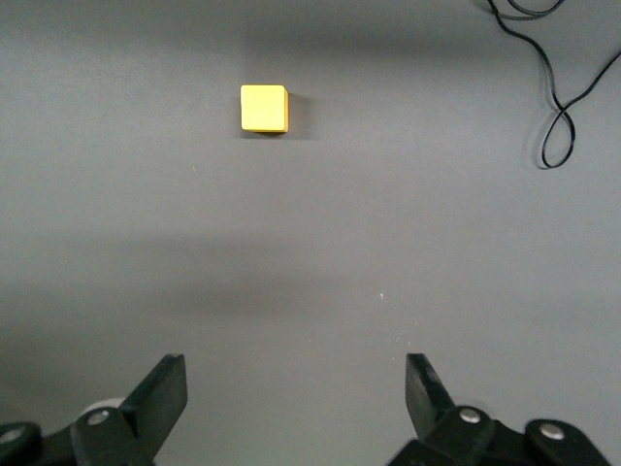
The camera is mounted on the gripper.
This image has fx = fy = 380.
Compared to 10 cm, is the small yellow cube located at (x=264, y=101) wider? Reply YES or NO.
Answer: NO
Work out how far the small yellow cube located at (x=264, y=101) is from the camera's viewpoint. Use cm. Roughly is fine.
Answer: 43 cm from the camera.
